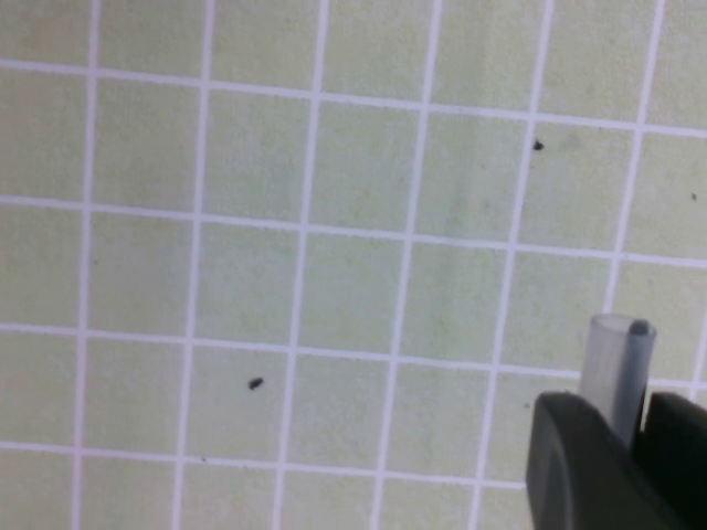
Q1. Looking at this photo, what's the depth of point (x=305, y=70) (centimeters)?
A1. 24.3 centimeters

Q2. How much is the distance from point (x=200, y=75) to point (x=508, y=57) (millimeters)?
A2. 112 millimeters

